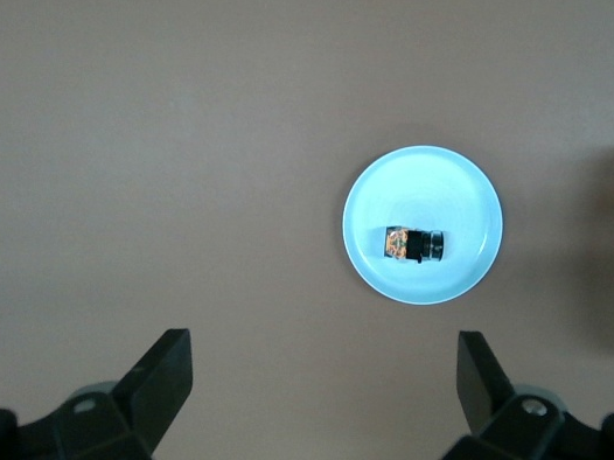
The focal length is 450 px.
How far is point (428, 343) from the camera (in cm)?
54.9
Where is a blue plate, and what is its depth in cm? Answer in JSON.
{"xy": [425, 188], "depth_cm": 54.0}
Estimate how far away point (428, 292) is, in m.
0.538
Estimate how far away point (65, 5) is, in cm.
54.7
